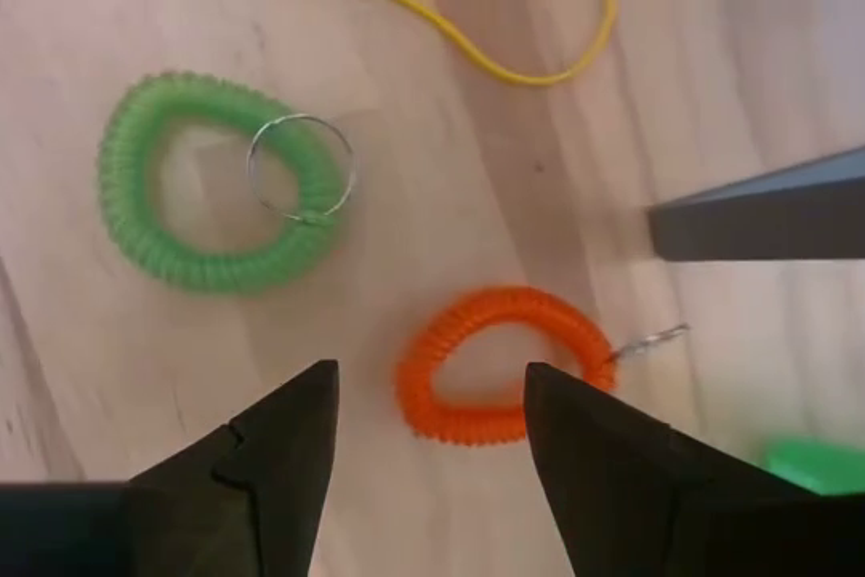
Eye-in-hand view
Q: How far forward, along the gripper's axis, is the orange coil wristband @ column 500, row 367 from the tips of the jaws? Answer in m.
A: Looks like 0.030 metres.
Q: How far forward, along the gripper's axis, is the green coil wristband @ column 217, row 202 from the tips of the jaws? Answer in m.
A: Looks like 0.028 metres.
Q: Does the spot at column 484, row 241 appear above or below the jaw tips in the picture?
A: The spot at column 484, row 241 appears above the jaw tips in the picture.
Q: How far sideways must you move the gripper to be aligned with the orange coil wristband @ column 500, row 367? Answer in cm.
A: That's 1.9 centimetres right.
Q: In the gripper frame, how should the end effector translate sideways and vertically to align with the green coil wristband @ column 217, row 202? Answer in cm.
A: The alignment correction needed for the green coil wristband @ column 217, row 202 in the end effector's frame is 5.2 centimetres left and 3.2 centimetres up.
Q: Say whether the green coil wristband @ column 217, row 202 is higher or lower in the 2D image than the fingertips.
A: The green coil wristband @ column 217, row 202 is higher in the 2D image.
